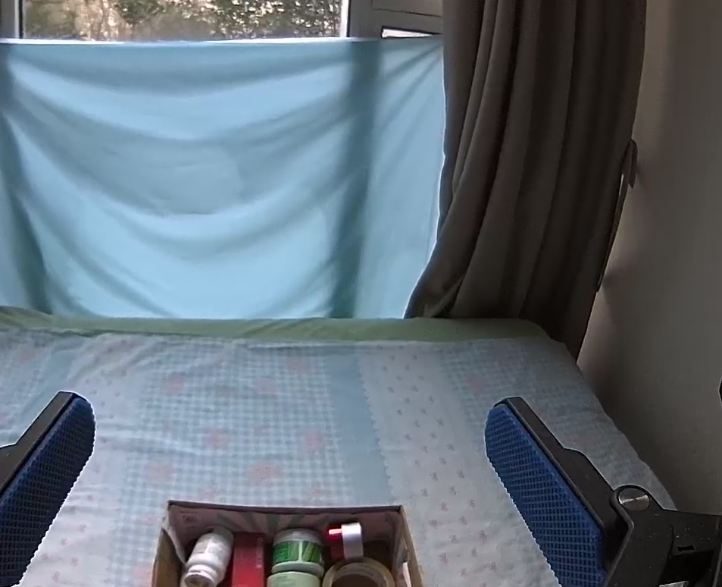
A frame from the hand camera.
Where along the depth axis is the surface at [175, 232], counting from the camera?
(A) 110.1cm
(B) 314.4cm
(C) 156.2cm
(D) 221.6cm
(A) 110.1cm
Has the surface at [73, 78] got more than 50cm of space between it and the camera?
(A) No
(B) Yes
(B) Yes
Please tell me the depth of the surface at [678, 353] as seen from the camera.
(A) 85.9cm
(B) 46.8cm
(A) 85.9cm
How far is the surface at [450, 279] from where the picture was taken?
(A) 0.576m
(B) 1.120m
(B) 1.120m
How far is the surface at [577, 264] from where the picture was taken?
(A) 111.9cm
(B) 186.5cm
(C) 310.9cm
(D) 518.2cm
(A) 111.9cm
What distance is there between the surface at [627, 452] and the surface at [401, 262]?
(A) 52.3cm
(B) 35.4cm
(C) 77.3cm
(C) 77.3cm
